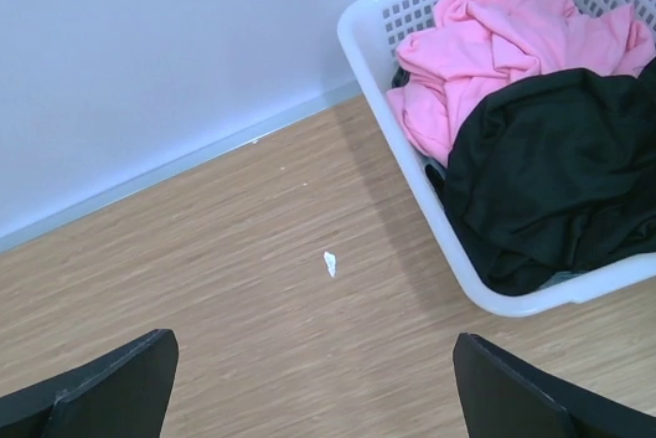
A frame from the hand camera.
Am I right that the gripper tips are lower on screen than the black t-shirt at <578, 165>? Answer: yes
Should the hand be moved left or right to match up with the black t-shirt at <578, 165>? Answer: right
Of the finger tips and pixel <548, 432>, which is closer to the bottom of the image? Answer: pixel <548, 432>
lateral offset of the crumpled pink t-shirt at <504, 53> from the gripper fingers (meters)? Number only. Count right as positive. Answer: +0.158
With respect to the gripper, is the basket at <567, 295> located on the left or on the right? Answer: right
